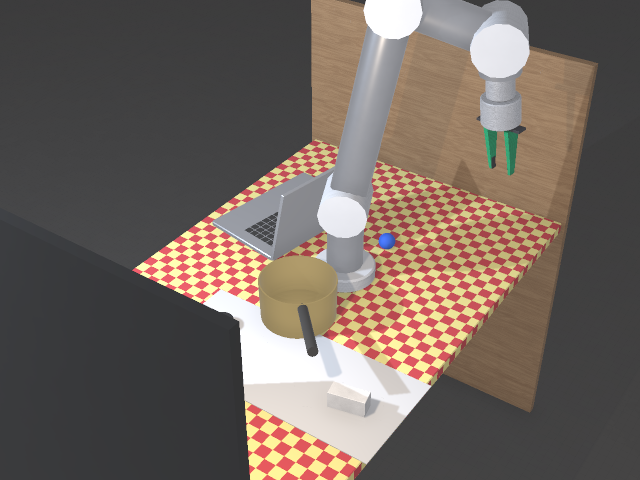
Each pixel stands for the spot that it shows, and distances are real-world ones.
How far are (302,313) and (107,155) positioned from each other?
224.5 cm

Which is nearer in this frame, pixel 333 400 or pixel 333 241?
pixel 333 400

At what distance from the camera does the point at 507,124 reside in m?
1.807

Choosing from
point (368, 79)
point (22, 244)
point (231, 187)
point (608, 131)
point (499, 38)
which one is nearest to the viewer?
point (22, 244)

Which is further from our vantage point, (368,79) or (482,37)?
(368,79)

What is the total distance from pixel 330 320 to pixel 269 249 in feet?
0.997

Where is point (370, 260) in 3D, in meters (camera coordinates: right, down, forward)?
(0.116, 0.047, 2.121)

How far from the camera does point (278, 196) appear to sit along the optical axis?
2.382m

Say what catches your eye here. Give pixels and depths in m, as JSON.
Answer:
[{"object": "laptop", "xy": [291, 219], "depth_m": 2.118}, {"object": "pot", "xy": [298, 289], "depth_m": 2.082}]

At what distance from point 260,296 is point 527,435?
1064mm

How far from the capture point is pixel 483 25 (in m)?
1.693

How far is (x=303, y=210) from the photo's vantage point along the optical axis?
213.4 centimetres

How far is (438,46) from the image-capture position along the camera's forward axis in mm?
2258

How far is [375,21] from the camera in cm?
170.7

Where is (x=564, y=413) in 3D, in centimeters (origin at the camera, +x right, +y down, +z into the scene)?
(71.0, 50.4, 268.4)

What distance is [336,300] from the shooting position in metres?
1.978

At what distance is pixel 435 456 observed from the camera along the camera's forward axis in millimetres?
2554

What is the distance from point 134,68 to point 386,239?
8.986ft
